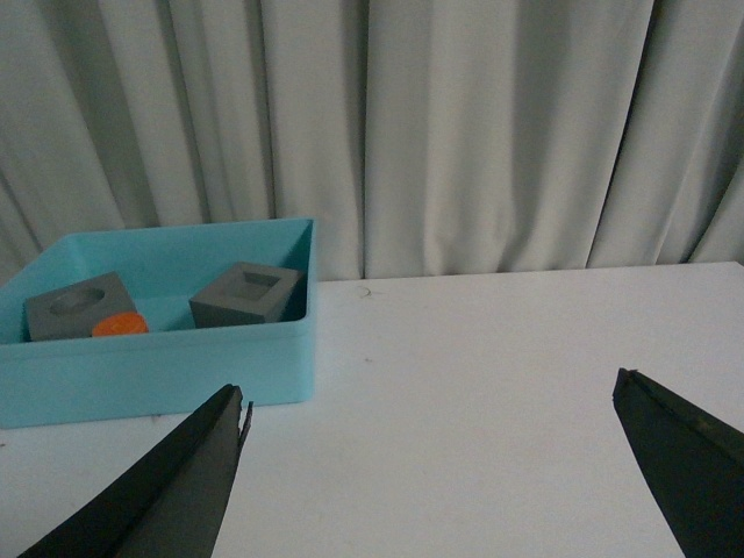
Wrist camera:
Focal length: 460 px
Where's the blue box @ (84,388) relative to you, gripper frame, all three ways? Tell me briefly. 10.7 inches left, 8.7 inches down and 9.3 inches forward, gripper frame.
